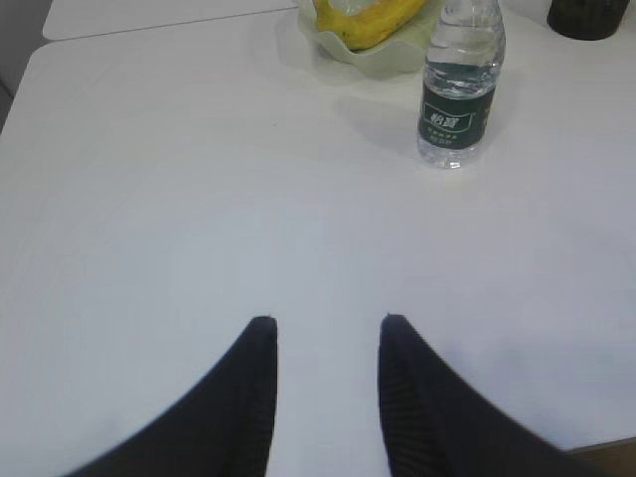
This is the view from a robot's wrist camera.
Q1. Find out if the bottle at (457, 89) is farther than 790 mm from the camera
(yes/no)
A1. no

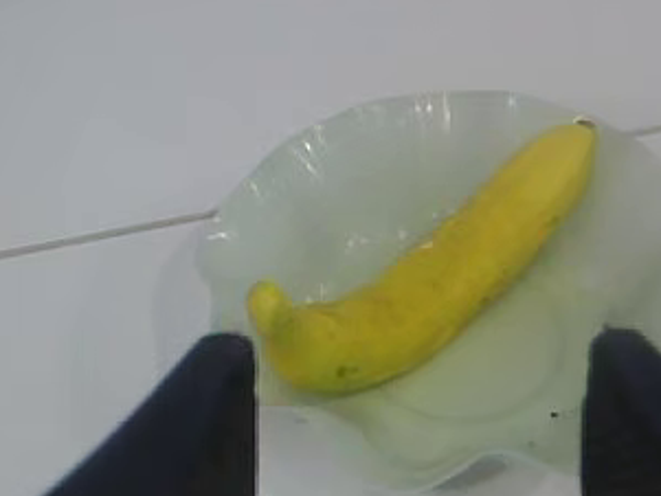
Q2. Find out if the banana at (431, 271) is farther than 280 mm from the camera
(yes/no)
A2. yes

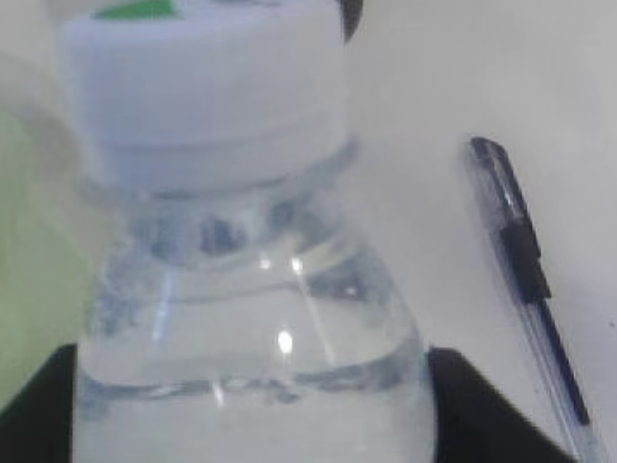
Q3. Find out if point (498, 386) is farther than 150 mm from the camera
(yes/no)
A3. yes

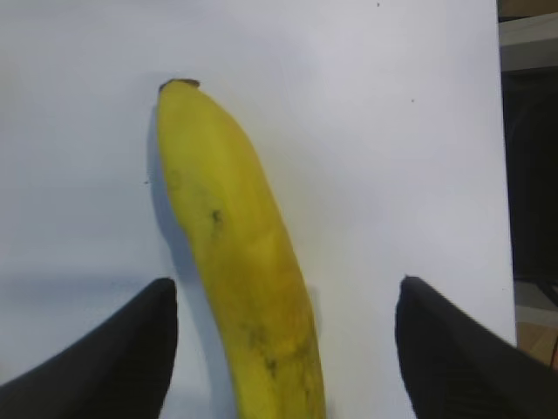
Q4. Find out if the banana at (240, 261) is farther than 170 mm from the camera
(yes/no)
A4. no

